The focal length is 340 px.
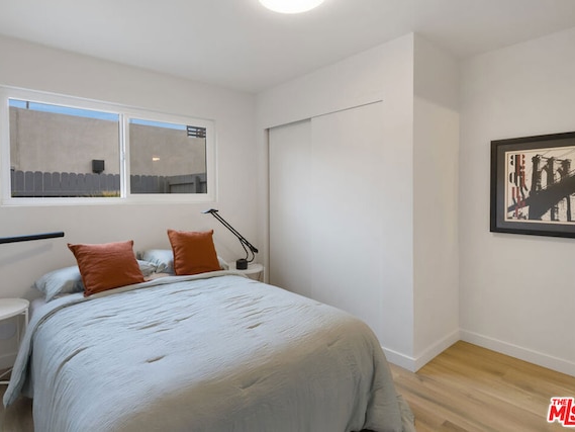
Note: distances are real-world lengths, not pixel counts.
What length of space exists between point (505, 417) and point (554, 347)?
99 cm

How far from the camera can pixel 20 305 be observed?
2.22 m

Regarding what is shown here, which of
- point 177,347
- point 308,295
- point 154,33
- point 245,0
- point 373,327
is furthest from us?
point 308,295

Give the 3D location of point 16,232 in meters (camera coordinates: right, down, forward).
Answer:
(-2.06, 0.12, 2.48)

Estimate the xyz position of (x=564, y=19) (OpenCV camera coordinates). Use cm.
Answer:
(189, -134, 239)

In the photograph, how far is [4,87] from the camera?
2.47m

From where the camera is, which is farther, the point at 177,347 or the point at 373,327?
the point at 373,327

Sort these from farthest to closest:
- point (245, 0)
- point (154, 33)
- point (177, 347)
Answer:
point (154, 33), point (245, 0), point (177, 347)

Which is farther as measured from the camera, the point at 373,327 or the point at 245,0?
the point at 373,327

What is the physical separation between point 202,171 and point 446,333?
111 inches

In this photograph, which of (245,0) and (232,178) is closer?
(245,0)

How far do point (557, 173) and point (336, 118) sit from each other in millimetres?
1737

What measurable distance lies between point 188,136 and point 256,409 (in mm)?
2872

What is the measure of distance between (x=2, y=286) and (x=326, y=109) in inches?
118

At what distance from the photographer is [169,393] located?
47.6 inches

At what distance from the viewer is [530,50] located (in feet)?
8.88

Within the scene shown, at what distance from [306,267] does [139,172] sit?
75.2 inches

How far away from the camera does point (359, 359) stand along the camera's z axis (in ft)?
5.82

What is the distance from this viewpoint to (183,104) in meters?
3.35

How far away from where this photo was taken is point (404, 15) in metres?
2.28

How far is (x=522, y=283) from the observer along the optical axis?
111 inches

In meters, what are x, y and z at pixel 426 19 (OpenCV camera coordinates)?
(0.95, -1.34, 2.34)

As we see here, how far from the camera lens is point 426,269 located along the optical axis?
2.74m
